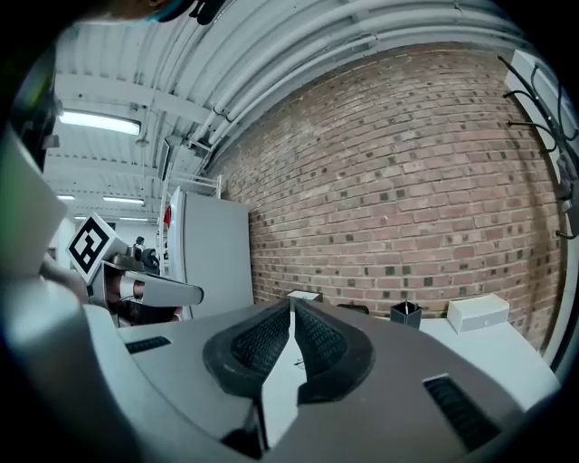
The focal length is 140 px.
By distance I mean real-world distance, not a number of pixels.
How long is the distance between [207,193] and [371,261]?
1.86m

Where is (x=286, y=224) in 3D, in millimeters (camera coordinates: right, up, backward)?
(-42, 49, -932)

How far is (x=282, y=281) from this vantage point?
937 mm

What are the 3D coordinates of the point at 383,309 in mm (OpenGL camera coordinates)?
(447, -384, -547)

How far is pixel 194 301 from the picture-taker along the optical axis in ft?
0.45

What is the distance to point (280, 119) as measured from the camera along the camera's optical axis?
102.1 cm

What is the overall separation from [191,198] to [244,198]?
1.848 ft

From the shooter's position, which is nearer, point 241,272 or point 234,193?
point 241,272

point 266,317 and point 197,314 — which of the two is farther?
point 197,314

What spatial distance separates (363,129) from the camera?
0.62m

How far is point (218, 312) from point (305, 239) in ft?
2.51

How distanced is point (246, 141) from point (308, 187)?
107.7 cm

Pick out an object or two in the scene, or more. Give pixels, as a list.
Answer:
- glasses (297, 363)

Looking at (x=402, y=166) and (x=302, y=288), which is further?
(x=302, y=288)

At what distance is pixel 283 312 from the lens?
0.10m

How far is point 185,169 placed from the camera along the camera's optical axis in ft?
6.13

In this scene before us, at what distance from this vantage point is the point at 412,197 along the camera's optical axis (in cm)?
49.6

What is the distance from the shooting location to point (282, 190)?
96.3 cm
